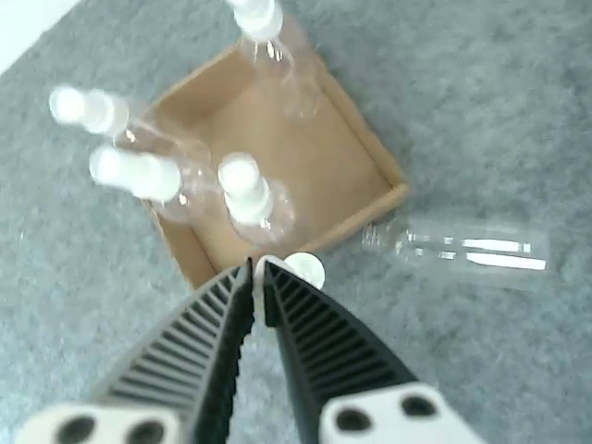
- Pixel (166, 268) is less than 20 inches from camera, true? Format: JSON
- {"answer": true}
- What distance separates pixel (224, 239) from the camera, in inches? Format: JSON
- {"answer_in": 13.2}
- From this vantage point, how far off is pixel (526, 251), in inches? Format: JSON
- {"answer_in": 11.1}
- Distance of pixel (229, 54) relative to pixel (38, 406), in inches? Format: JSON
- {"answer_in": 12.8}
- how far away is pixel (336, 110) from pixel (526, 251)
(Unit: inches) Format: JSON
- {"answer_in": 6.6}
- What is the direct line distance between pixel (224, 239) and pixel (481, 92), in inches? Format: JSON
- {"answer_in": 8.6}
